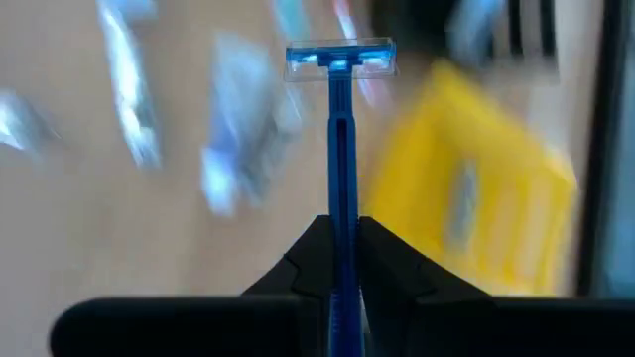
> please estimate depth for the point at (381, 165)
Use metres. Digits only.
0.247
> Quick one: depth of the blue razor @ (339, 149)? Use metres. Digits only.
0.100
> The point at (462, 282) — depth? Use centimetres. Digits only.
6.5
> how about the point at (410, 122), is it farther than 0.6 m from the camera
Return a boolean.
False
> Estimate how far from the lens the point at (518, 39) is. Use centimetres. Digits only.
27.5
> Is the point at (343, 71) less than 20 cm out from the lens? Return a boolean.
True
